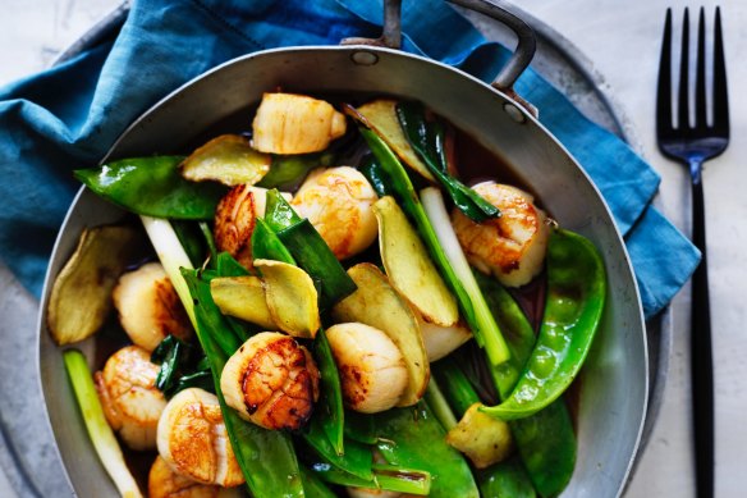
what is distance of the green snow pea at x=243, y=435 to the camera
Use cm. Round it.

45 centimetres

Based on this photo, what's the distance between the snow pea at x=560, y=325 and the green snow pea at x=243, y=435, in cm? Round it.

13 centimetres

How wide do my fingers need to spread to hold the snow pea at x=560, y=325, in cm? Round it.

2 centimetres

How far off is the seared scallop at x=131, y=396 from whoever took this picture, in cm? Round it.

48 centimetres

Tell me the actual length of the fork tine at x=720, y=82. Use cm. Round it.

5 centimetres

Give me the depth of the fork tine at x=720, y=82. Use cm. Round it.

51 centimetres

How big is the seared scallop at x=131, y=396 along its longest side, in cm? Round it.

4 centimetres

